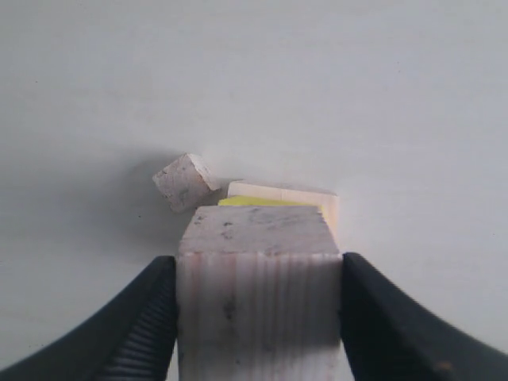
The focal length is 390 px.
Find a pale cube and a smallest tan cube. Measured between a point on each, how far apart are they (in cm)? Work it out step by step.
Pale cube: pixel (302, 196), depth ≈ 27.5 cm
Smallest tan cube: pixel (183, 181), depth ≈ 33.4 cm
Gap across the image ≈ 9.4 cm
Depth gap = 33.4 - 27.5 = 5.9 cm
Total distance = √(gap across the image² + depth gap²) = √(9.4² + 5.9²) = 11.1 cm
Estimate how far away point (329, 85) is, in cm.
35.0
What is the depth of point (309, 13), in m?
0.35
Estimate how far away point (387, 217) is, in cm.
34.0
